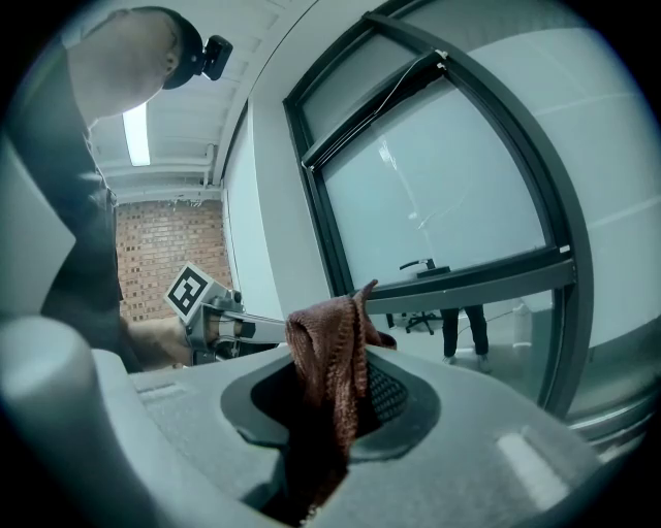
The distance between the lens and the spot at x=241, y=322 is 6.9 inches.
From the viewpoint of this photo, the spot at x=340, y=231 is 32.6 inches away.
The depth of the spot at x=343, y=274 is 30.9 inches.
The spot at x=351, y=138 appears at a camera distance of 26.9 inches.
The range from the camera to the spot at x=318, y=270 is 31.7 inches.
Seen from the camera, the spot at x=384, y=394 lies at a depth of 2.6 inches.
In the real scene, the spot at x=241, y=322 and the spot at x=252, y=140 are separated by 41.3 inches, point to point.
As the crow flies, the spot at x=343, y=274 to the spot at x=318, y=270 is 5.1 inches.
